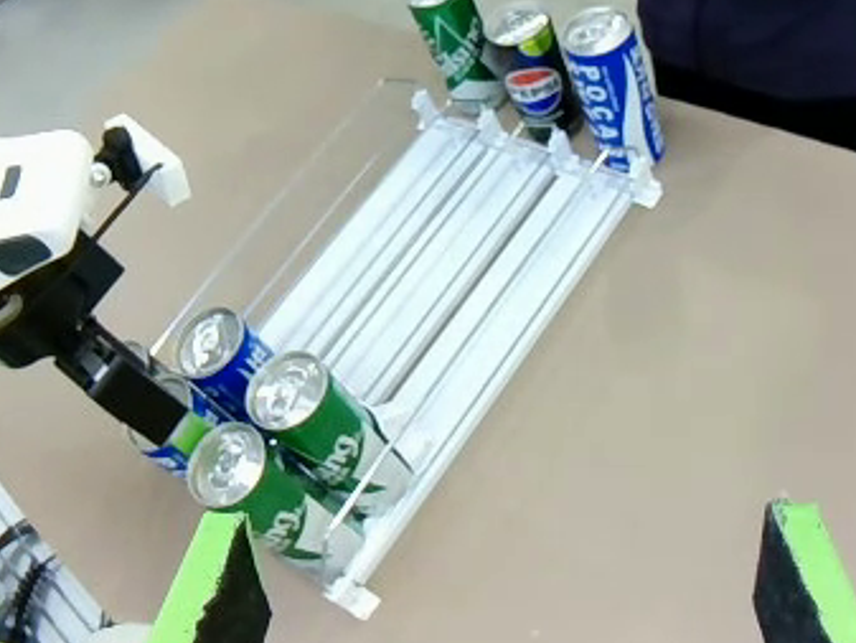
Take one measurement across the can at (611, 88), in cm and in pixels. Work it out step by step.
Physical span: about 4.9 cm
Edge pixels: (579, 98), (645, 79)
Apparent span = sqrt((645 - 579)^2 + (98 - 79)^2) = 69 px
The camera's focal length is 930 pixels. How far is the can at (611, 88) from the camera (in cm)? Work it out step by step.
Distance from the camera = focal length * physical span / apparent span = 930 * 4.9 / 69 = 66.0 cm
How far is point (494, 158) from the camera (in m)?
0.810
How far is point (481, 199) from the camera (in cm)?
78.6
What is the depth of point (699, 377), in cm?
60.8
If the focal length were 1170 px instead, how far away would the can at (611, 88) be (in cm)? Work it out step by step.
Distance from the camera = focal length * physical span / apparent span = 1170 * 4.9 / 69 = 83.1 cm
